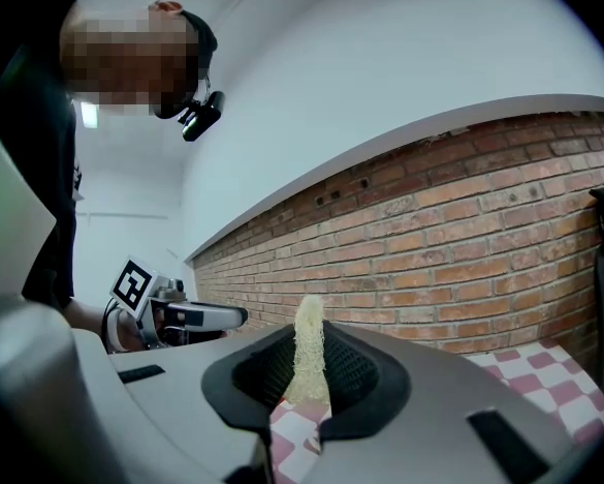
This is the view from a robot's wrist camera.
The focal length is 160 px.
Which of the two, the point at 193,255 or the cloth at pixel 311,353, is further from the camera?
The point at 193,255
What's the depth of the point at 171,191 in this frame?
2.128 m
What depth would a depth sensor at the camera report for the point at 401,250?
0.450 m
